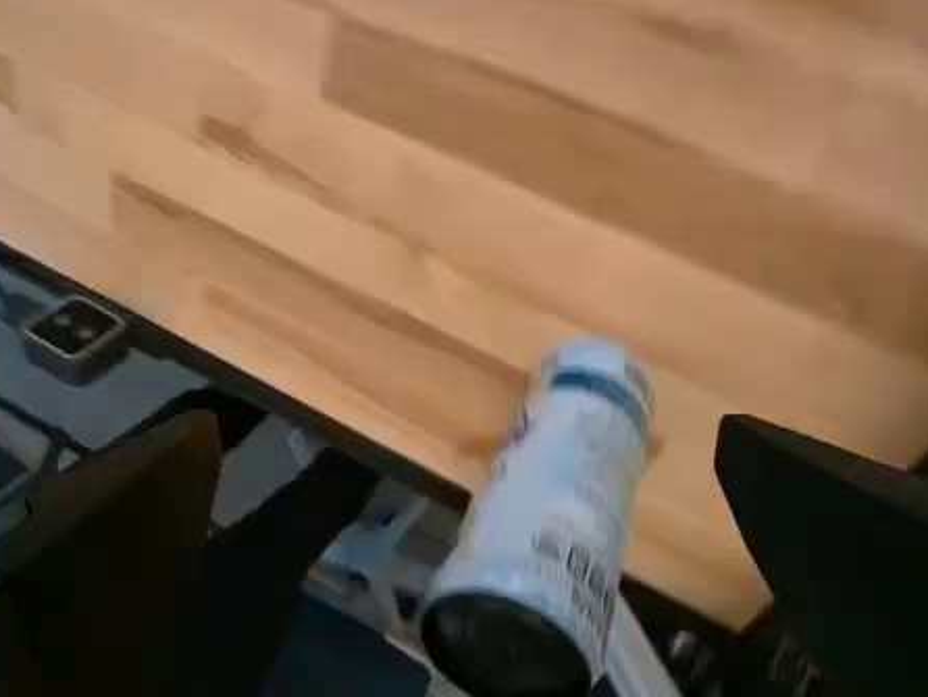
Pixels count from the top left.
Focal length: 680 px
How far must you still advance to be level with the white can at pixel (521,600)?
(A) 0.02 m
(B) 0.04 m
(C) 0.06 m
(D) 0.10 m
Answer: (C) 0.06 m
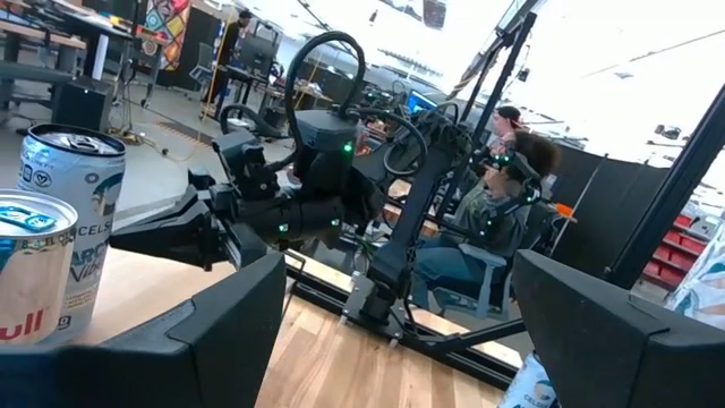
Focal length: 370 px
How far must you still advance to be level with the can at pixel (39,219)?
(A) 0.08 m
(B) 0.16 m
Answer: (A) 0.08 m
